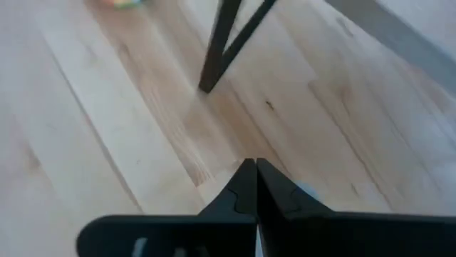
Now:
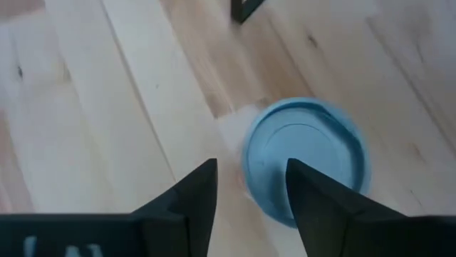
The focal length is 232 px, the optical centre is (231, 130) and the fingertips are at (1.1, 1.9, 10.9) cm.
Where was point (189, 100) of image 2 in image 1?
[170, 172]
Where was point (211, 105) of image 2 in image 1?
[191, 175]
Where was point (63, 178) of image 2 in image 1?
out of view
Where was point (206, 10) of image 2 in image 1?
[175, 81]
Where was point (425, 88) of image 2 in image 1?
[356, 142]
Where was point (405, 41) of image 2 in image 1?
[337, 102]
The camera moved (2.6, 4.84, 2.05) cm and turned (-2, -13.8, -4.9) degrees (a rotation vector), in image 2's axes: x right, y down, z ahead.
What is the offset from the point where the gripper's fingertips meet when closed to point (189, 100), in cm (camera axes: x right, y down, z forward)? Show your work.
Match in image 1: (170, 172)
Lens distortion: small
With the camera's turn undone = (170, 172) rotated by (2, 13.8, 4.9) degrees = (224, 160)
Shift in y = 160 - 100 = 60 px
Pixels from centre = 160 - 130 = 30 px
Depth = (focal length · move down - pixels from centre · move ahead) / shift = (232 · 4.84 - 30 · 2.05) / 60 = (1122.88 - 61.5) / 60 = 1061.38 / 60 = 17.7 cm
Right of the camera = (x - centre x) · depth / focal length = (189 - 231) · 17.7 / 232 = -3.2 cm
Down from the camera = (y - centre y) · depth / focal length = (100 - 130) · 17.7 / 232 = -2.3 cm
From the fingertips = (right, down, depth) - fingertips = (-3.2, -2.3, 17.7) - (1.1, 1.9, 10.9) = (-4.3, -4.2, 6.8) cm
Between the fingers? no
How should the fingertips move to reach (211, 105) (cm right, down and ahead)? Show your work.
Match in image 1: (191, 175)
Lens distortion: small
With the camera's turn undone = (191, 175) rotated by (2, 13.8, 4.9) degrees = (244, 165)
Shift in y = 165 - 105 = 60 px
Pixels from centre = 165 - 130 = 35 px
Depth = (focal length · move down - pixels from centre · move ahead) / shift = (232 · 4.84 - 35 · 2.05) / 60 = (1122.88 - 71.75) / 60 = 1051.13 / 60 = 17.5 cm
Right of the camera = (x - centre x) · depth / focal length = (211 - 231) · 17.5 / 232 = -1.5 cm
Down from the camera = (y - centre y) · depth / focal length = (105 - 130) · 17.5 / 232 = -1.9 cm
From the fingertips = (right, down, depth) - fingertips = (-1.5, -1.9, 17.5) - (1.1, 1.9, 10.9) = (-2.6, -3.8, 6.6) cm
Between the fingers? no
